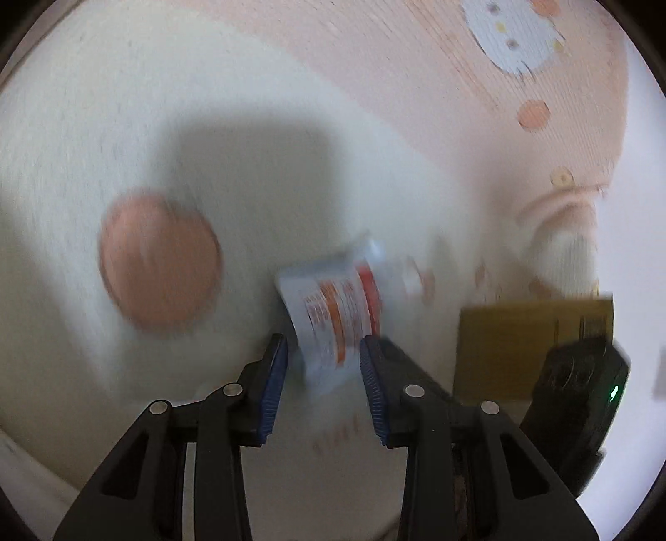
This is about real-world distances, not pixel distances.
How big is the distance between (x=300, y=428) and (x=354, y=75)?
24.0cm

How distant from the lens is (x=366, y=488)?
151 mm

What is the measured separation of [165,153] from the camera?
0.082 meters

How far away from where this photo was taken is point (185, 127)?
8.6 centimetres

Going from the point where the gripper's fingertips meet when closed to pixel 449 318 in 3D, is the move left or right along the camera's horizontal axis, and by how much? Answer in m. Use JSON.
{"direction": "right", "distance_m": 0.119}

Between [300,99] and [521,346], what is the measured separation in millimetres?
304

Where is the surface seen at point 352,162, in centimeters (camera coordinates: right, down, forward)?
(1.5, -7.3, 15.2)

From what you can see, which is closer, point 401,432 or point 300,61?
point 401,432

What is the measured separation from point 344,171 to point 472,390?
0.910 ft

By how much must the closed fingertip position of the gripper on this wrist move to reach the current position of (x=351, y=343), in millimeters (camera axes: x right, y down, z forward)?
(12, 1, 2)

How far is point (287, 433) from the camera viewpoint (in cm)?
11.4

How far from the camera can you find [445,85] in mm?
189

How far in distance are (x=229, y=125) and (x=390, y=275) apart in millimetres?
132

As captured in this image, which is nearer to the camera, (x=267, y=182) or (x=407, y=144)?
(x=267, y=182)

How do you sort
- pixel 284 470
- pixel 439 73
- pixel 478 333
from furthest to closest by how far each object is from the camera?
pixel 478 333, pixel 439 73, pixel 284 470

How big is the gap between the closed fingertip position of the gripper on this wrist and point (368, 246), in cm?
6.4

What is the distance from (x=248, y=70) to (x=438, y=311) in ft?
0.765

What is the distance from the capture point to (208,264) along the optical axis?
0.314 ft

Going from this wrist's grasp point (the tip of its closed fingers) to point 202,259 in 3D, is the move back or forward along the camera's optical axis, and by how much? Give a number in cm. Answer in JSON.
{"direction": "back", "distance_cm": 3.6}

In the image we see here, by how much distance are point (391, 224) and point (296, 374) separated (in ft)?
0.385

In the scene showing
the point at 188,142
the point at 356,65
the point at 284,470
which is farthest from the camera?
the point at 356,65

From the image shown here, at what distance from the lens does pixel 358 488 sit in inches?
5.71

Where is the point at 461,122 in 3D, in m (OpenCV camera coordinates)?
(0.157, -0.184, 0.230)

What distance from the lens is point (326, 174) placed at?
0.137 metres

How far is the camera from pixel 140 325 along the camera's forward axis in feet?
0.249

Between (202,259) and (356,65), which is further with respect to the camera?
(356,65)

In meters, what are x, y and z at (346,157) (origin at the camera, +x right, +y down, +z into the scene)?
(0.011, -0.075, 0.148)
